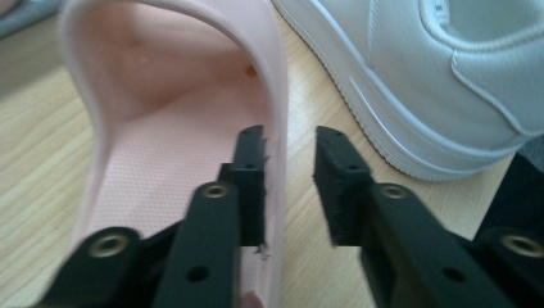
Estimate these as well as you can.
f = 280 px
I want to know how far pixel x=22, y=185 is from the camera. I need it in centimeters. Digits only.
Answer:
14.4
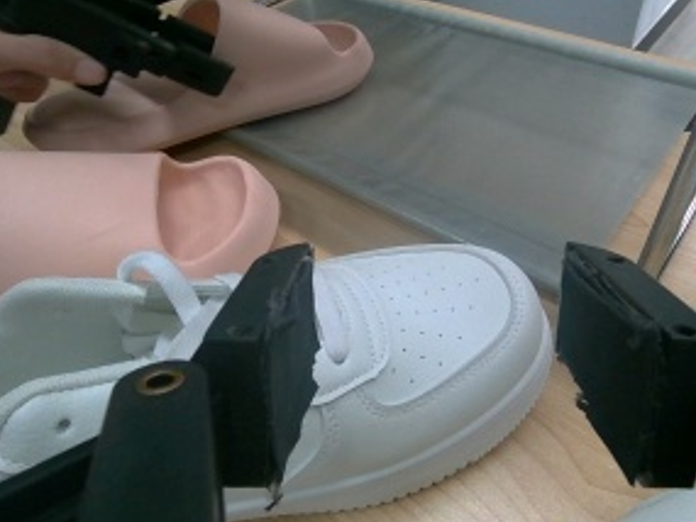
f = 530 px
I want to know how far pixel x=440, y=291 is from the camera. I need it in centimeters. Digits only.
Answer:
20.6
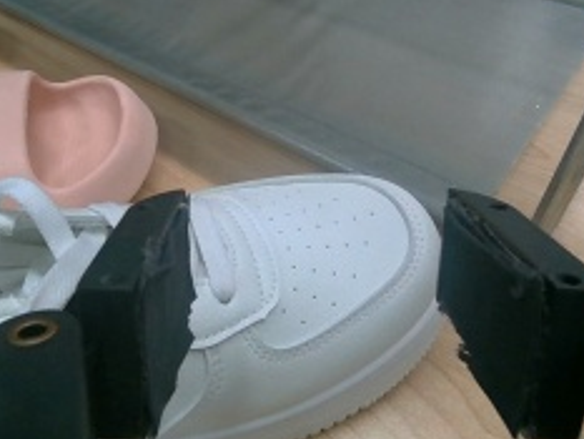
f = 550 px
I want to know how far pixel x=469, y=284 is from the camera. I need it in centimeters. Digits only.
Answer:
9.2
